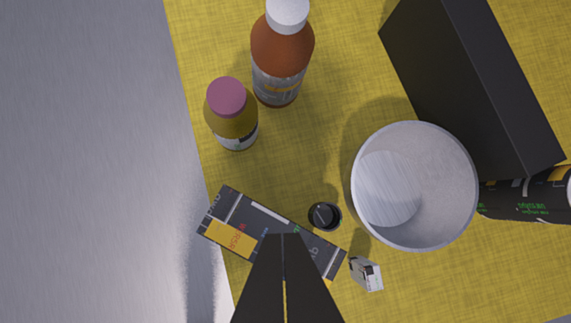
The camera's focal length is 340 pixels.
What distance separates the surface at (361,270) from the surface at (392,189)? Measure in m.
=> 0.106
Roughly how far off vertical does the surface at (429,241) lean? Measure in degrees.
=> 3
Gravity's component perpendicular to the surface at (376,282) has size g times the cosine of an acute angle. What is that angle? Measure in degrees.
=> 0
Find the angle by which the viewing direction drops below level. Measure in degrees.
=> 82
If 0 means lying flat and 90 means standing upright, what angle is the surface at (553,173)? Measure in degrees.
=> 90
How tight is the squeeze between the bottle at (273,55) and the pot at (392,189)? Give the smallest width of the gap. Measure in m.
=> 0.085
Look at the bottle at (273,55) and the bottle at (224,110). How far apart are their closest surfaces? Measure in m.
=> 0.019
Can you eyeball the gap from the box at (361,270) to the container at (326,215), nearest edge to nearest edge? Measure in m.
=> 0.040
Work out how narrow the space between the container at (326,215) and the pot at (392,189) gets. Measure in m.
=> 0.007
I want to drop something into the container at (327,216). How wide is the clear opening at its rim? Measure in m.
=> 0.026
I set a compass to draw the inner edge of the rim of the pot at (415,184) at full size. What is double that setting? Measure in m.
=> 0.115
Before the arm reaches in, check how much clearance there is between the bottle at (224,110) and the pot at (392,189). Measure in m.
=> 0.096
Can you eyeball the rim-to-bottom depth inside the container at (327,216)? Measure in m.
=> 0.035
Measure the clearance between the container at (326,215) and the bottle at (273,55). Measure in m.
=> 0.116
